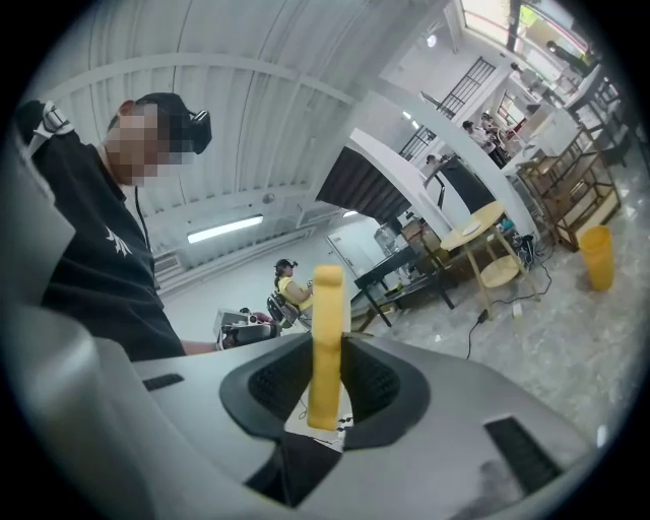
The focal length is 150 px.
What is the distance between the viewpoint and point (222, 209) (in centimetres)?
189.0

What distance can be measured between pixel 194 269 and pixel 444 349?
3546 millimetres

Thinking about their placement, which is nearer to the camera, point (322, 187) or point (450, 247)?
point (450, 247)

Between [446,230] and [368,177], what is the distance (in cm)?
178.7

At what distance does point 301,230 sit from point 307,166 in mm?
1615

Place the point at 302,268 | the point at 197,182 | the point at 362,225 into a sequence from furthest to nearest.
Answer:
the point at 362,225 → the point at 302,268 → the point at 197,182

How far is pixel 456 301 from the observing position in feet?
4.35

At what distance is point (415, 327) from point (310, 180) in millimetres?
2700

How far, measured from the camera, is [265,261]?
3344 mm

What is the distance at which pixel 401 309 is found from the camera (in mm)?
2197

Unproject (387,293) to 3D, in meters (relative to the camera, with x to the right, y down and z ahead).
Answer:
(0.874, 0.473, 2.081)

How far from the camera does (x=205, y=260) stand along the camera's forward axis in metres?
2.59

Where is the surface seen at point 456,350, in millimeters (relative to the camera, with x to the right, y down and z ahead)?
(947, 662, 819)

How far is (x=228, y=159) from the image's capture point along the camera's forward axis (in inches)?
55.49

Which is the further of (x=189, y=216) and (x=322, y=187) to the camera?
(x=322, y=187)

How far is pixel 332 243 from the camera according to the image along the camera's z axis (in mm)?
4398

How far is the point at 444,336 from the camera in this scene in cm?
104.7

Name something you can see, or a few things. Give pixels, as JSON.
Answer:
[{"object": "slice", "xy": [327, 341]}]
